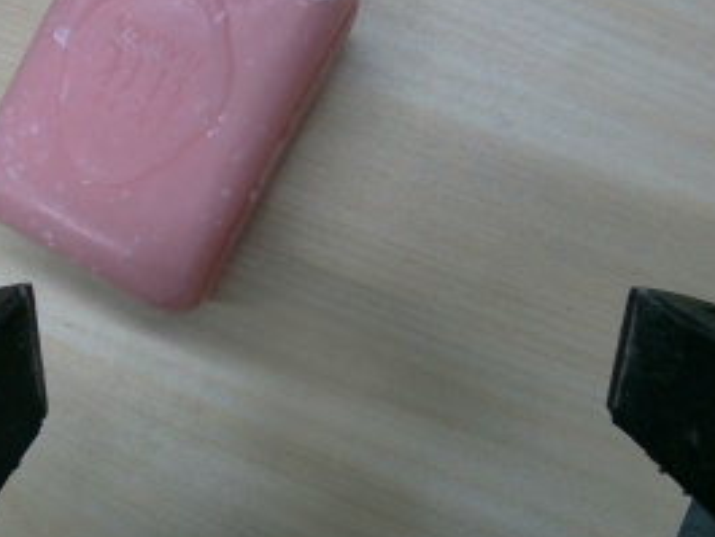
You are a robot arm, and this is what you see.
Question: depth from camera for the spot at pixel (678, 279)
No need to be exact.
Answer: 14cm.

Question: What depth would a depth sensor at the camera report for the spot at pixel (473, 425)? No need to be exact.
Answer: 14cm.

Question: How far is the spot at pixel (198, 357) away from the spot at pixel (678, 279)? No need to be exact.
Answer: 11cm.

Question: Find the depth of the spot at pixel (527, 333). No need to be exact.
Answer: 14cm.

Question: quick check: the spot at pixel (76, 157) or the spot at pixel (370, 141) closer to cam?
Answer: The spot at pixel (76, 157).

Question: how about the spot at pixel (198, 357), is it farther than 18cm from the camera
Yes or no?
Answer: No.

Question: Guess how far the spot at pixel (52, 465) is from the lens. No need to be exact.
Answer: 14cm.

